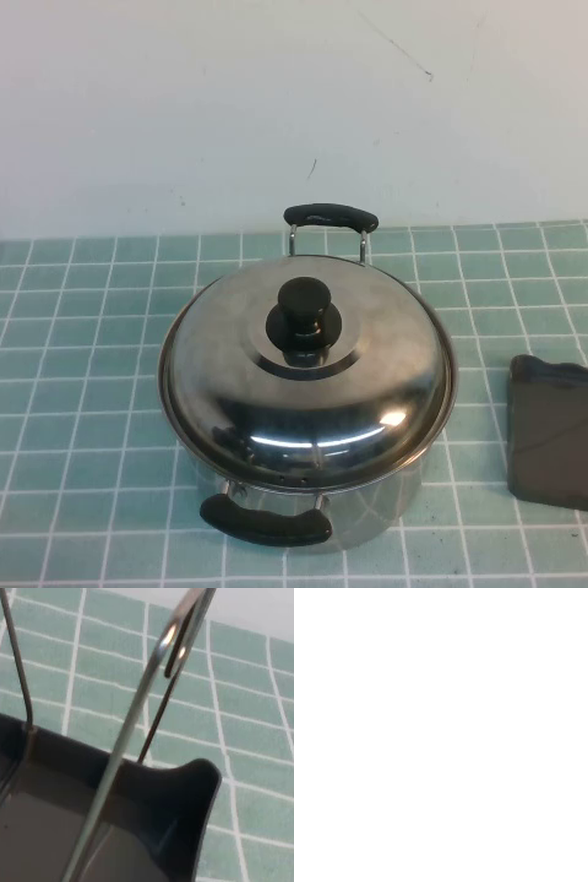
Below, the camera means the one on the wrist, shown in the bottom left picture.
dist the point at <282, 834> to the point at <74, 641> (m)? Roughly 0.201 m.
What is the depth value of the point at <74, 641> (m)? Roughly 0.528 m.
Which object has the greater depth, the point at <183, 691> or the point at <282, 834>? The point at <183, 691>.
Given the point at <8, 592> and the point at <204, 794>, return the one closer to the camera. The point at <204, 794>.
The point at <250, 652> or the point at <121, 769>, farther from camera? The point at <250, 652>.
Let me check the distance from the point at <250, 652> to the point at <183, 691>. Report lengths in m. Roughly 0.100 m.
